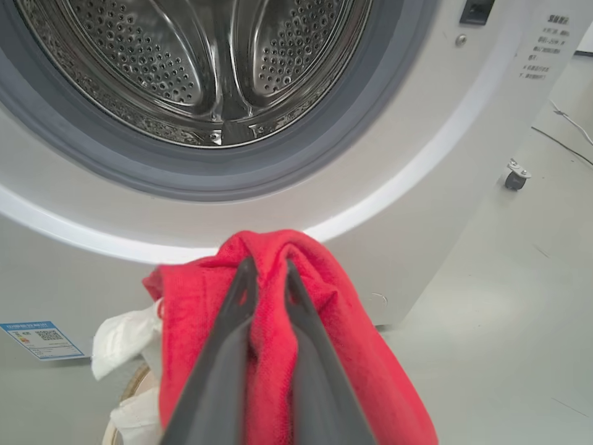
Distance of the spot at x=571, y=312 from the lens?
It's about 60.2 cm away.
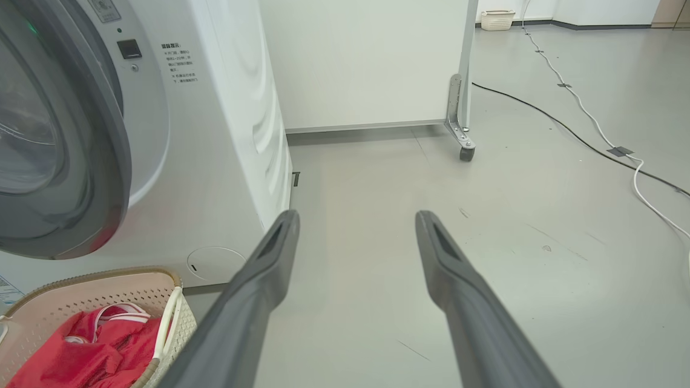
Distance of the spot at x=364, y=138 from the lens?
It's about 109.5 cm away.
